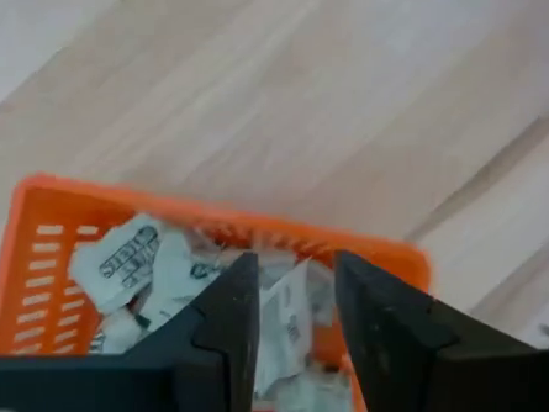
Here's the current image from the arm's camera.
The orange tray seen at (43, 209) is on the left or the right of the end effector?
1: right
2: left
2
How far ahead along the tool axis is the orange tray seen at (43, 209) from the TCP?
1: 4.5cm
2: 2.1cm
1
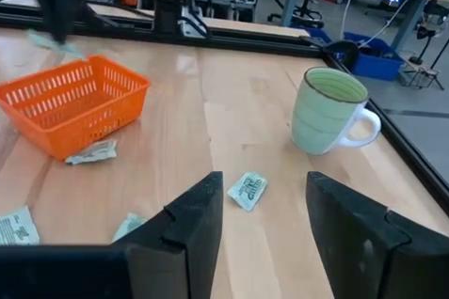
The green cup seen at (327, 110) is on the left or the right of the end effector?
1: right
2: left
1
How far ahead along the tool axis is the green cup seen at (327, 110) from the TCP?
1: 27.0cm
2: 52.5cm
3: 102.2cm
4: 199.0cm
1
